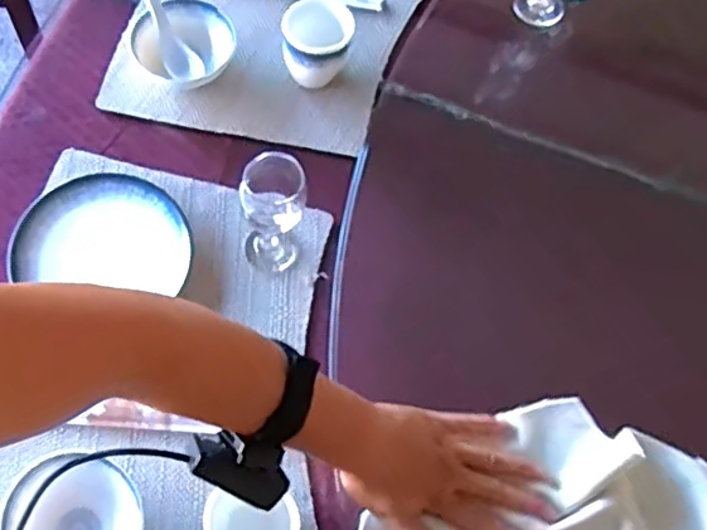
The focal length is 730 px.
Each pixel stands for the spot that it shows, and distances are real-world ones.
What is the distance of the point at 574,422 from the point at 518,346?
21.8 centimetres

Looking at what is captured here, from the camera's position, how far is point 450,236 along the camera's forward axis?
871 mm

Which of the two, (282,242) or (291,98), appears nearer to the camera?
(282,242)

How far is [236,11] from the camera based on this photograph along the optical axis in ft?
2.83

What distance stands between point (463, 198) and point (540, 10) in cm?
21.8

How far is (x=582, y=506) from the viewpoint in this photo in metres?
0.61

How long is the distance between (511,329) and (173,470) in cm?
43.5

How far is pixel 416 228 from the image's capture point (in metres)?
0.85

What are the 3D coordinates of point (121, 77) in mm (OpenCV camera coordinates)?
(-263, -213, 795)

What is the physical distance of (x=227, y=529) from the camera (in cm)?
60.8

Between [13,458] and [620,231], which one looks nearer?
[13,458]

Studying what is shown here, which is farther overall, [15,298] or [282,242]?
[282,242]

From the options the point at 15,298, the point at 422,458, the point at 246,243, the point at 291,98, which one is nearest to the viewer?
the point at 15,298

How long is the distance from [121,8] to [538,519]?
68.9 cm

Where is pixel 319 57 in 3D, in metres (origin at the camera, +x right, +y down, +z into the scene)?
(-0.039, -0.214, 0.762)

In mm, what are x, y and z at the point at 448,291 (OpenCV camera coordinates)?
(100, 30, 863)

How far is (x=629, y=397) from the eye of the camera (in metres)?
0.86

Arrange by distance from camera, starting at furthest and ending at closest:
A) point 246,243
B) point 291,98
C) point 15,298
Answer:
point 291,98
point 246,243
point 15,298

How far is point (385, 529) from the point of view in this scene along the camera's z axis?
59.3cm

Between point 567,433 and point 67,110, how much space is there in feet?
1.95

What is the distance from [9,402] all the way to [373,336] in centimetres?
50.1

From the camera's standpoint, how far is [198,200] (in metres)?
0.74

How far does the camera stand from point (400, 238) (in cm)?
83.9
